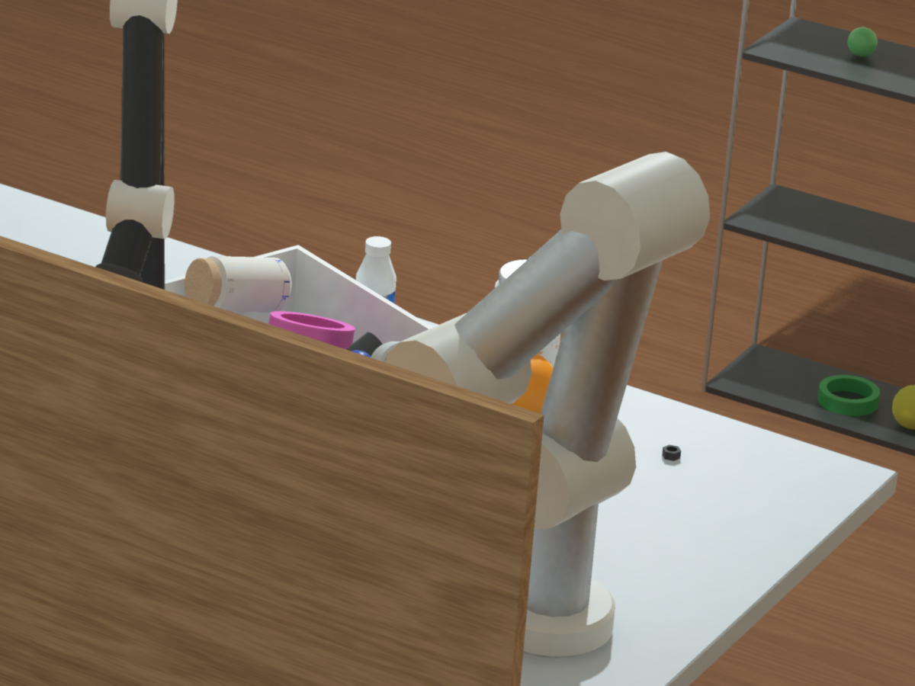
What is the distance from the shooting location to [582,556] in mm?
3645

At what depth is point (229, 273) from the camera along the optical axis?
4105mm

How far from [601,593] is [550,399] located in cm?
26.3

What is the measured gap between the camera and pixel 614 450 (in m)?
3.613

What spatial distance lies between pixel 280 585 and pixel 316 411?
19.7 cm

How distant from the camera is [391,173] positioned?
650.4cm

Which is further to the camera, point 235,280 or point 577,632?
point 235,280

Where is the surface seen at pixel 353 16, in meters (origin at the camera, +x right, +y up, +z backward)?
(-0.213, 0.669, -7.208)

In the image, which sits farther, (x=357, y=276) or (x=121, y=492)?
(x=357, y=276)

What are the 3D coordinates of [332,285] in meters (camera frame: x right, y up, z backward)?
(-0.148, 0.069, -4.195)

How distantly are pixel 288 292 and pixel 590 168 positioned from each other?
248.5 cm

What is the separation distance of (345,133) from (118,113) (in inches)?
16.99

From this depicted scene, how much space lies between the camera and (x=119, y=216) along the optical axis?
3.678 m

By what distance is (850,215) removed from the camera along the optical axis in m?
5.714

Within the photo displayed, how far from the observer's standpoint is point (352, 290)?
163.96 inches

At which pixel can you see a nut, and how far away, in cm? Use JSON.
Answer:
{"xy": [671, 453], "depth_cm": 406.4}

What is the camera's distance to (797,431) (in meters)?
5.682
